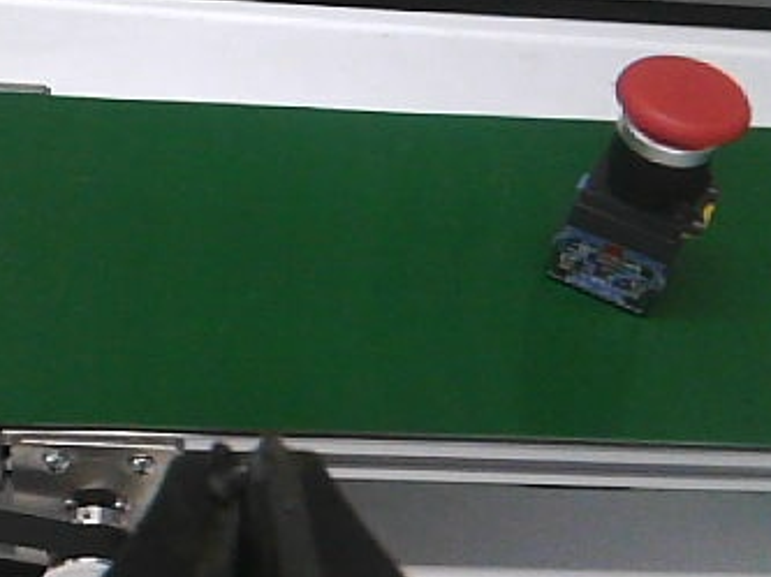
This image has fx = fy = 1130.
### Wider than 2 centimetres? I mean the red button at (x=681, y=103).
Yes.

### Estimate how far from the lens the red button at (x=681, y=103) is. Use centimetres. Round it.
33 centimetres.

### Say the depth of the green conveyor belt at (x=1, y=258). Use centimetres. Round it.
36 centimetres.

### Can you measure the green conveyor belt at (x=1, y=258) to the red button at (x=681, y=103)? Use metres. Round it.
0.21 metres.

